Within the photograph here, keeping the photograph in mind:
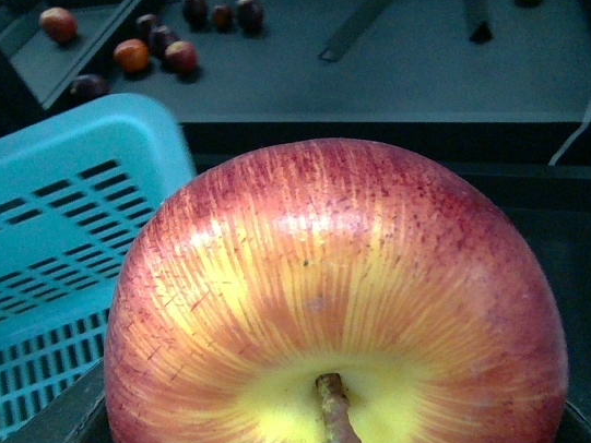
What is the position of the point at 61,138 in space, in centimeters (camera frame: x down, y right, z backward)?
(-4.6, -12.9, -23.8)

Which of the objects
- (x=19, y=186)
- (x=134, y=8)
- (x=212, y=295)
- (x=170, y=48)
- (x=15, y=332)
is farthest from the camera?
(x=134, y=8)

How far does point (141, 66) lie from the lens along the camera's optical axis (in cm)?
110.2

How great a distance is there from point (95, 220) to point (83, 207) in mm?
12

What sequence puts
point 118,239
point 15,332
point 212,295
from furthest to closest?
point 15,332, point 118,239, point 212,295

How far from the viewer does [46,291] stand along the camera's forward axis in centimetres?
34.4

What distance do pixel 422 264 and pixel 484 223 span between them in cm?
1.3

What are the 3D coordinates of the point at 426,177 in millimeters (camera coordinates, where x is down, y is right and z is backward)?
(-6, 19, -63)

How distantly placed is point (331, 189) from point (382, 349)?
0.023 meters

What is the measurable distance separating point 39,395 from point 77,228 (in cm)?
16.7

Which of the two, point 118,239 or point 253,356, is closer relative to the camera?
point 253,356

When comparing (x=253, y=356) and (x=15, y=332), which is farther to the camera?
(x=15, y=332)

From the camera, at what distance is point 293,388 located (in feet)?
0.208

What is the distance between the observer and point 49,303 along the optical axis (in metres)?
0.360

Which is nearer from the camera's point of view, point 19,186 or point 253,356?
point 253,356

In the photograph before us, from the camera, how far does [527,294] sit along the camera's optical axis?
61mm

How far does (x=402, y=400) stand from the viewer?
2.46 inches

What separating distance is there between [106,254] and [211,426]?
296mm

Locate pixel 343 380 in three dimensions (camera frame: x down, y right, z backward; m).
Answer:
(0.024, 0.007, -0.066)

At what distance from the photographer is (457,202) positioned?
62 mm

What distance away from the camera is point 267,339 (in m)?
0.058

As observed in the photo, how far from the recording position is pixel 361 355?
0.061 m

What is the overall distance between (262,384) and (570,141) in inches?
30.22
